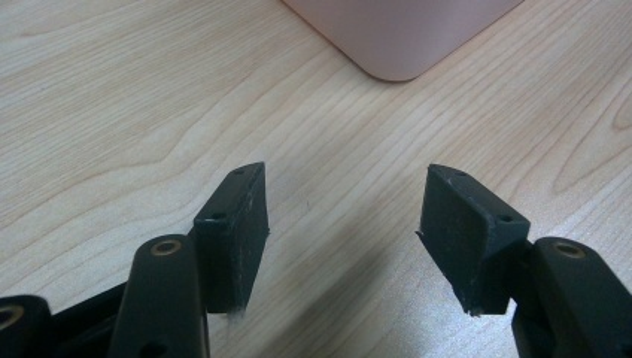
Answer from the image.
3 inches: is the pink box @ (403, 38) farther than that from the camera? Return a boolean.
True

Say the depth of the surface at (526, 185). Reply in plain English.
Measured from the camera, the surface at (526, 185) is 139 millimeters away.

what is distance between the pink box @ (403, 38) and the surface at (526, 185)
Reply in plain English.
As the crow flies, the pink box @ (403, 38) to the surface at (526, 185) is 83 millimeters.

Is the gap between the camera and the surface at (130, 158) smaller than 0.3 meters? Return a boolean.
True

